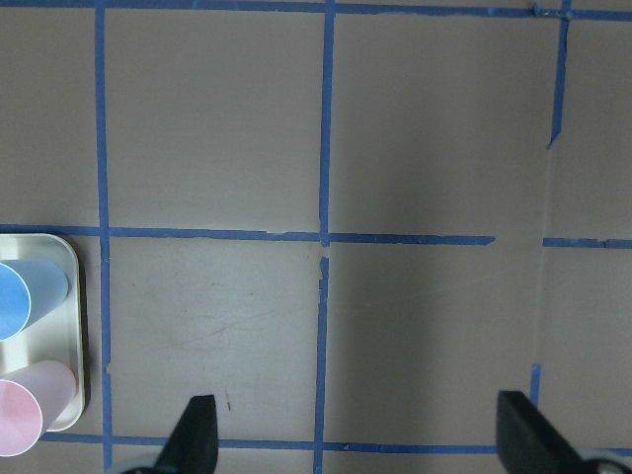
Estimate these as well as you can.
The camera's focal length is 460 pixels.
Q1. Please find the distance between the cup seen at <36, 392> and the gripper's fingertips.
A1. approx 0.403 meters

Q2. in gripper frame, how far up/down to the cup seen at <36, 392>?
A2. down 0.119 meters

